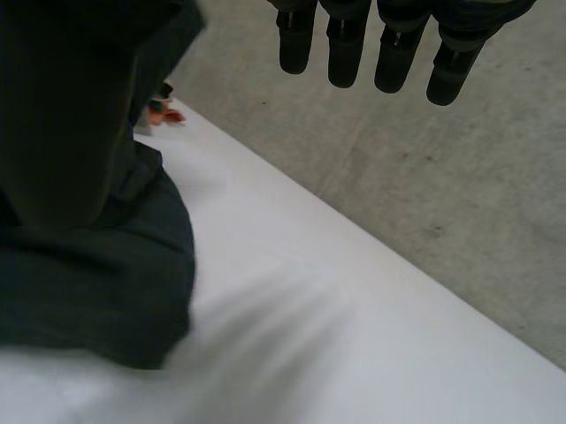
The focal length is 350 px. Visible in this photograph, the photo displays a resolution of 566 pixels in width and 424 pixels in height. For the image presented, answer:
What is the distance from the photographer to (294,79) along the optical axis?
693 mm

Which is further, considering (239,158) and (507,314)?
(239,158)

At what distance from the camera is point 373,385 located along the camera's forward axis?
12.58 inches

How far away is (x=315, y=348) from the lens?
1.101 ft

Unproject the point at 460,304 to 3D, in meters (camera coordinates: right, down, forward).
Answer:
(0.291, 0.154, 0.558)

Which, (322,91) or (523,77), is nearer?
(523,77)

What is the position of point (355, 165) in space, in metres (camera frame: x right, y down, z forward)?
(0.142, -0.081, 0.649)

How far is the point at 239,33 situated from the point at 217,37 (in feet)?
0.207

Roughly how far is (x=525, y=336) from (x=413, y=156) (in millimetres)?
334

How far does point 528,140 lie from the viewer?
1.672 ft

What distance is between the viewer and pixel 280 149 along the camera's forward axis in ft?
2.386

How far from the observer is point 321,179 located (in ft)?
2.255

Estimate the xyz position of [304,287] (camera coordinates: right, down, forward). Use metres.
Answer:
(0.030, 0.094, 0.417)

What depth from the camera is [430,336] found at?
1.435 feet

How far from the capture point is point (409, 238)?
0.614m

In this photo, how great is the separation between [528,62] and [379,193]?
11.40 inches

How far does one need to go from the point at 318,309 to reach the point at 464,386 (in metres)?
0.176

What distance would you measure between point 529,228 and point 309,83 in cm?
44.8

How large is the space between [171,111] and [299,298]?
451 mm

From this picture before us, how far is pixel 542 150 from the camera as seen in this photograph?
0.502m
